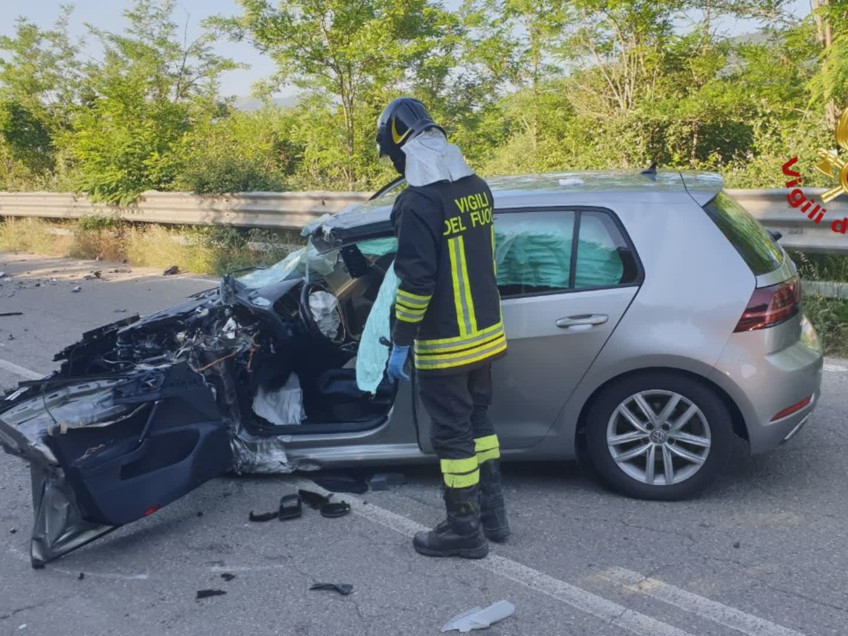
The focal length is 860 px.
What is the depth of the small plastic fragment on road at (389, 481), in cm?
433.6
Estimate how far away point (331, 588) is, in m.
3.344
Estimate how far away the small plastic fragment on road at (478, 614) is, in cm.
305.7
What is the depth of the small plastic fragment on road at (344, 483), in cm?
435.2
